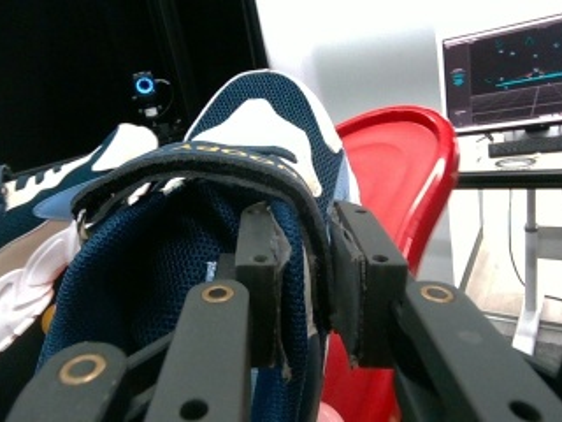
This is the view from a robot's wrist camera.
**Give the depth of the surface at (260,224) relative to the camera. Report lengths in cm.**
About 9.3 cm

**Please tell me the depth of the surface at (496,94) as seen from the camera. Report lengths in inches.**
About 54.3 in

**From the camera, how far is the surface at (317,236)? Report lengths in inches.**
About 3.8 in

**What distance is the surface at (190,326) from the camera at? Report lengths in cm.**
About 6.1 cm

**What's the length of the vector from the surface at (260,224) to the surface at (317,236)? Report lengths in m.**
About 0.015 m

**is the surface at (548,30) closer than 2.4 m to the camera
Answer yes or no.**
Yes

